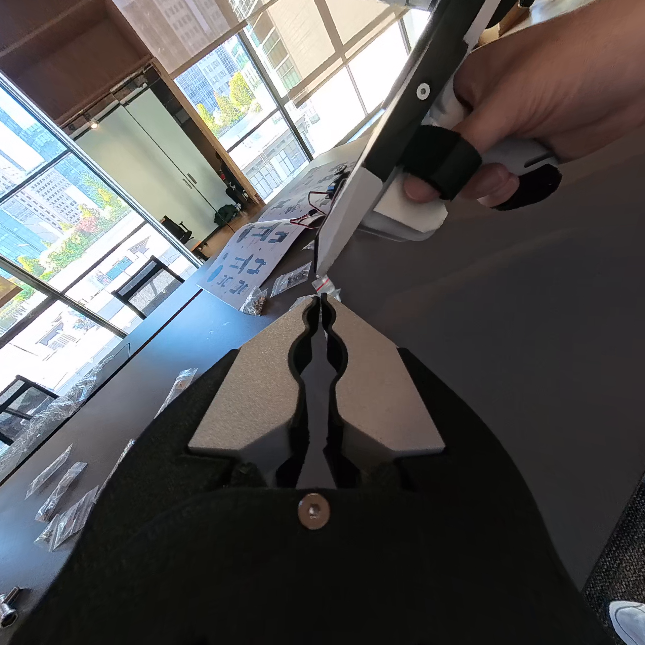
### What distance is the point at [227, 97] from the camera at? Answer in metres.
3.121 metres.

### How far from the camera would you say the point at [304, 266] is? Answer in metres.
0.352 metres.

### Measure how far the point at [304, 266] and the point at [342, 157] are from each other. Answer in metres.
0.399 metres.

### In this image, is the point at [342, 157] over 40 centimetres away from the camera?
Yes.

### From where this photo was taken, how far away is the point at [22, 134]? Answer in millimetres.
2356 millimetres.

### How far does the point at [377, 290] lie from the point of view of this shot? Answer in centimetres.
24.2 centimetres.

